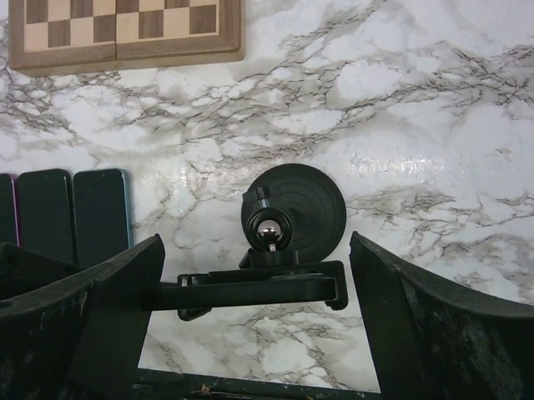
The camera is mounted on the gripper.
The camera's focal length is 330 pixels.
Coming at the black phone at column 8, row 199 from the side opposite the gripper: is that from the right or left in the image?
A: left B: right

A

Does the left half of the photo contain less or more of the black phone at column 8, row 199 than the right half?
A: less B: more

B

